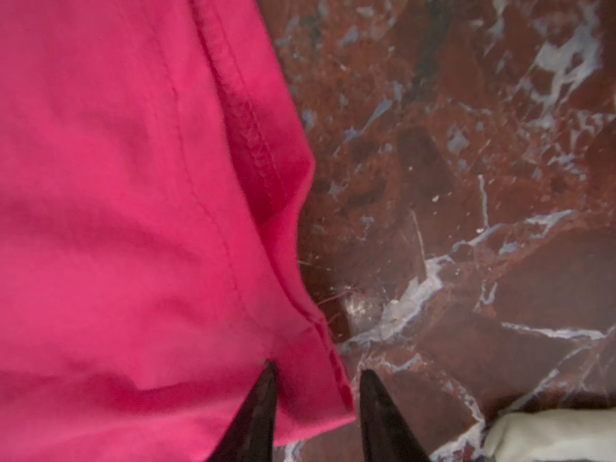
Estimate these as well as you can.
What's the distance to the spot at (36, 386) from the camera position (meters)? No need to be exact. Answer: ~0.09 m
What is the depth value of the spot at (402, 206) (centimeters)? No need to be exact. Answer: ~10 cm
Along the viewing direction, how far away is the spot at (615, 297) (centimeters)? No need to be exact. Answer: ~12 cm
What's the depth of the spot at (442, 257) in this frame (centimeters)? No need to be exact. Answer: ~10 cm
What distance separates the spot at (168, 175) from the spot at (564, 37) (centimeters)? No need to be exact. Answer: ~14 cm
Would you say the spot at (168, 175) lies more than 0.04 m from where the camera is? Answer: yes
